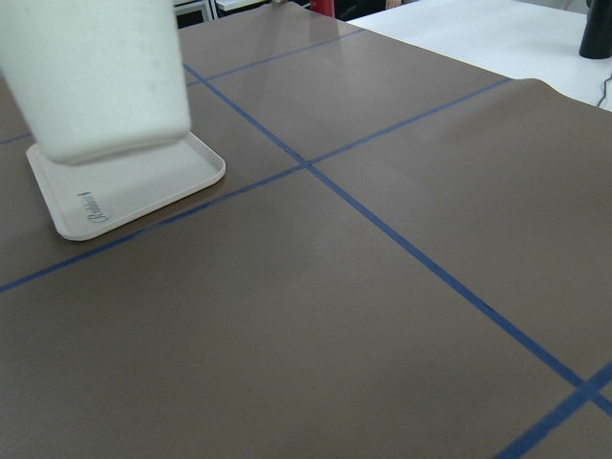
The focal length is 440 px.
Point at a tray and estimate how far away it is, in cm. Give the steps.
Position in the image: (154, 183)
Edge pixels: (41, 193), (218, 181)
Span in pixels = sqrt((218 - 41)**2 + (193 - 181)**2) = 177 px
True span ~ 24.1 cm
Depth = focal length * true span / span in pixels = 440 * 24.1 / 177 = 59.9 cm
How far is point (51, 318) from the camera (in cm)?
43.2
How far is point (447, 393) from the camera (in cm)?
32.9
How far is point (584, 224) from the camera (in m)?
0.450
